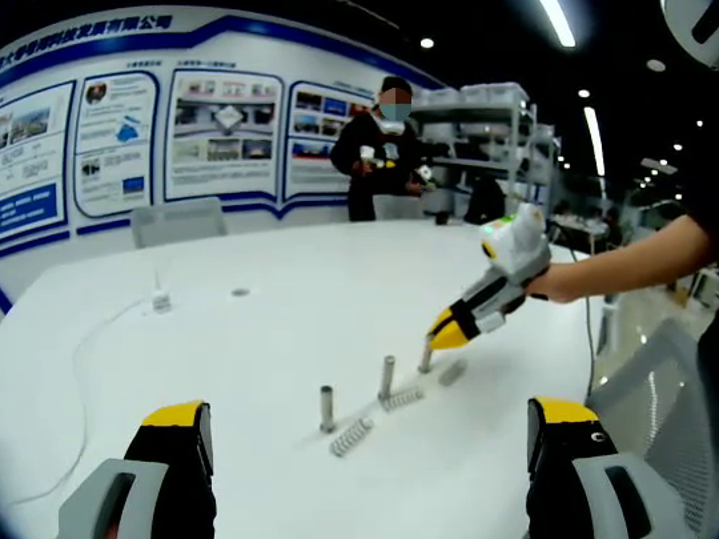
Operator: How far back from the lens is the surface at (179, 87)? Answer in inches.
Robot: Approximately 56.6 in.
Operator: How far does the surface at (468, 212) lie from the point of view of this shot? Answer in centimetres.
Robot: Approximately 219.3 cm.
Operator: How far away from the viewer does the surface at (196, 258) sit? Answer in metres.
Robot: Approximately 0.745 m.
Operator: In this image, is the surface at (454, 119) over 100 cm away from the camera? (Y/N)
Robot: Y.
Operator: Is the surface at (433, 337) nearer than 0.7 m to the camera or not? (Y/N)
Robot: Y.
